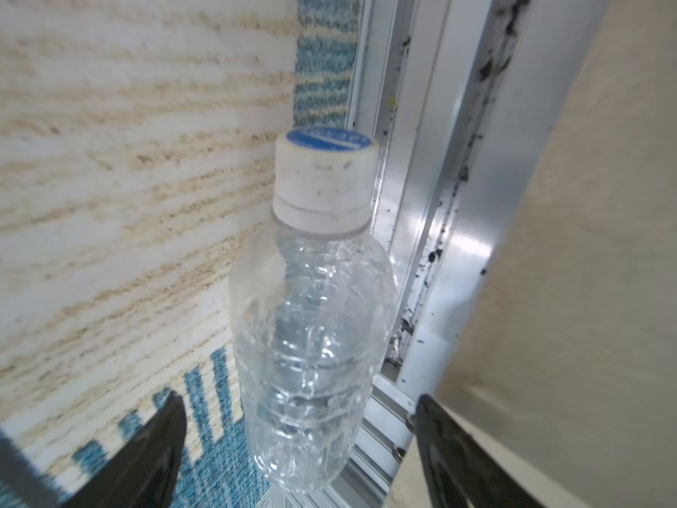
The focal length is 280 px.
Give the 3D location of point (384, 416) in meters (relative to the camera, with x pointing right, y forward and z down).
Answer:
(0.021, 0.144, 0.074)

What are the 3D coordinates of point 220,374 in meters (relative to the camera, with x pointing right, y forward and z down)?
(-0.052, 0.119, 0.049)

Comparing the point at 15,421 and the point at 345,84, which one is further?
the point at 345,84

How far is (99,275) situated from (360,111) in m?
0.10

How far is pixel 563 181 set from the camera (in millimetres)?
68

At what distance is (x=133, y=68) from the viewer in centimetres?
5.9

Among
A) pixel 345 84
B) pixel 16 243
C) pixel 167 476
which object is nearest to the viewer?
pixel 16 243

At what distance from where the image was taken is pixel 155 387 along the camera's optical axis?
0.316ft

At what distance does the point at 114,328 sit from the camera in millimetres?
78

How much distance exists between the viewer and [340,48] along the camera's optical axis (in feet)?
0.32

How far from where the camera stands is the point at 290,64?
88 mm

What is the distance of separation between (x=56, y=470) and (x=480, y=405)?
136mm

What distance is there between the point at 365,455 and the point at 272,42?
18.5 cm

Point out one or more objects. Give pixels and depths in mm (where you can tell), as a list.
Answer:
- wall (85, 176): 60 mm
- clear bottle (304, 343)

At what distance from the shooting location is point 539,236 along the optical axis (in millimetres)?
73

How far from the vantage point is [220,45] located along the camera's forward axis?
0.231 feet

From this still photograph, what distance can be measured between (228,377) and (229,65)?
0.12 meters

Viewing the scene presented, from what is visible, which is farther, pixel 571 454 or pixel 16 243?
pixel 571 454
